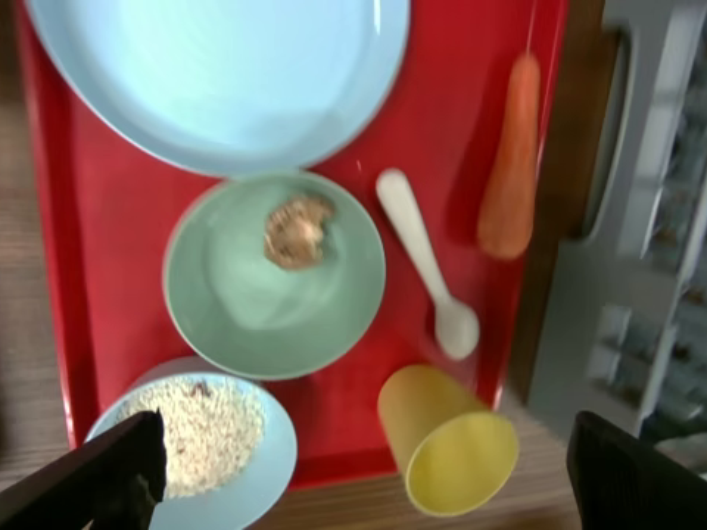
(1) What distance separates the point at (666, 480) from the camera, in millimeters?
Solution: Approximately 64 mm.
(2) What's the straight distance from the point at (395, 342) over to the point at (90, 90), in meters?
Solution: It comes to 0.239 m.
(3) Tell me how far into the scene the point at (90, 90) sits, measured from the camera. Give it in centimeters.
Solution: Approximately 23.9 cm.
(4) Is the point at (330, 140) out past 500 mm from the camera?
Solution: Nope.
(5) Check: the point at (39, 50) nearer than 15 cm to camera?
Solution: Nope.
